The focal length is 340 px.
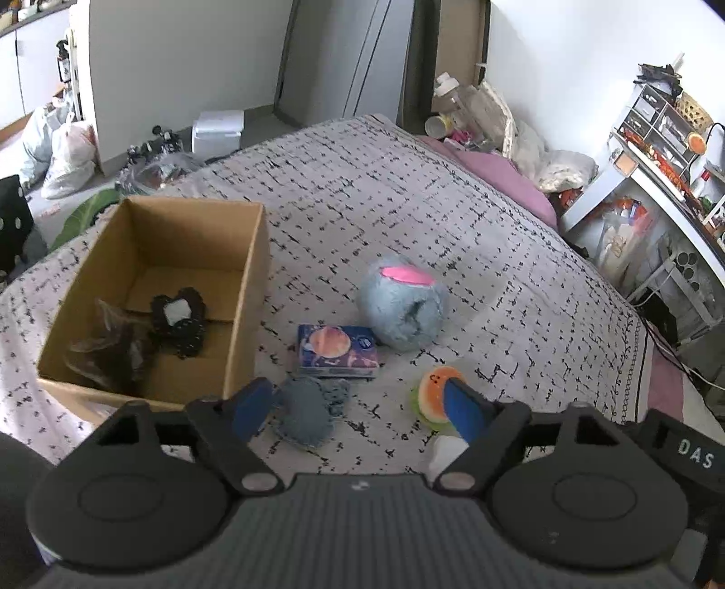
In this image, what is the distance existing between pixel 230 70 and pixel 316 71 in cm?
38.1

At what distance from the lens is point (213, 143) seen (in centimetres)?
110.6

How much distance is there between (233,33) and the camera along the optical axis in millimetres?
983

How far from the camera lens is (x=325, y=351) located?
0.296 m

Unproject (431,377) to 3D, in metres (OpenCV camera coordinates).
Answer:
(0.064, 0.066, 0.291)

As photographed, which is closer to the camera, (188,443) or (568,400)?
(188,443)

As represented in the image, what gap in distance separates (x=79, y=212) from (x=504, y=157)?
4.415 ft

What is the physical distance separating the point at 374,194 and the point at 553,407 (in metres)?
0.384

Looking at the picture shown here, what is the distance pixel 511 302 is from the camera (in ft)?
1.362

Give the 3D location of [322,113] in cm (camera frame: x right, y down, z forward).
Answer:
(-16.5, -85.4, 134.5)

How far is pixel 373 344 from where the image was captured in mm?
309

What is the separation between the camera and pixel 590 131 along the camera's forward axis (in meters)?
0.732

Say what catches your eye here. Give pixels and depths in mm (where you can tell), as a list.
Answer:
- white soft block [448, 453]
- orange burger plush [434, 392]: 281 mm
- dark crinkled bag [111, 346]: 209 mm
- blue tissue pack [337, 351]: 298 mm
- cardboard box [247, 290]: 240 mm
- white box [217, 132]: 1085 mm

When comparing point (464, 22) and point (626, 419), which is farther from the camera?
point (464, 22)

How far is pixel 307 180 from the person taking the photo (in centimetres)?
47.9

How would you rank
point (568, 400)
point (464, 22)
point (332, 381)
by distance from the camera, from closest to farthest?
point (332, 381) → point (568, 400) → point (464, 22)

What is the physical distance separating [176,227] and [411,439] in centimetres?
30.3

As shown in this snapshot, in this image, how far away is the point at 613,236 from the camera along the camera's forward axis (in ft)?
2.392
